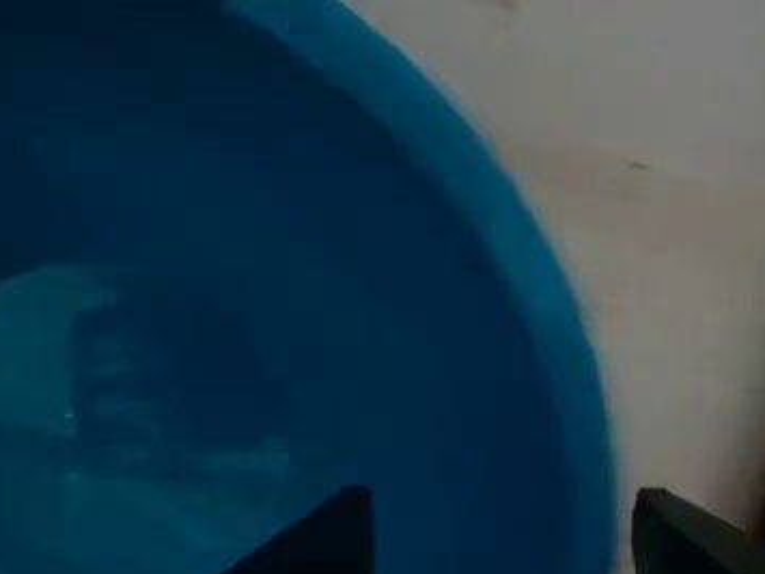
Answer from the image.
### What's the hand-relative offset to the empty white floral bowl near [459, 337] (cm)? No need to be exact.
not in view

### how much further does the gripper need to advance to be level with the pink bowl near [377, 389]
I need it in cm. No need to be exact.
pink bowl not visible

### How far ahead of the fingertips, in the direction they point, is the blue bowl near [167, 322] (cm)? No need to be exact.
4 centimeters

